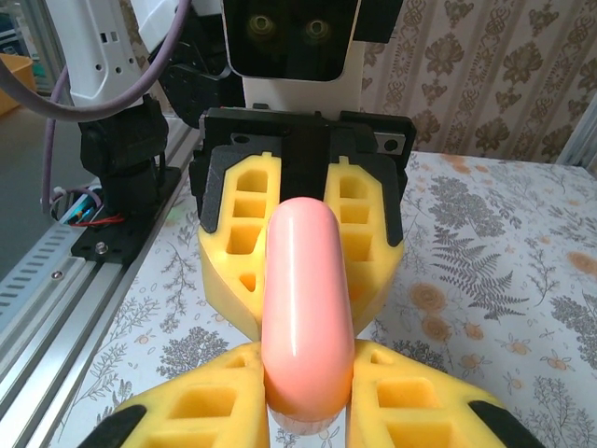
Which sits further from the lens, the aluminium rail at (65,280) or the pale pink round disc at (303,427)? Reply in plain English. Answer: The aluminium rail lies farther out.
Looking at the picture, what's the actual width of the case at (306,280)? Reply in plain English. Answer: The case at (306,280): about 2.0 cm.
In the real world, how long is the case at (306,280)? Reply in plain English. Answer: About 5.3 cm.
I want to know how far the case at (306,280) is from the camera. Reply in plain English. Answer: Its depth is about 8.3 cm.
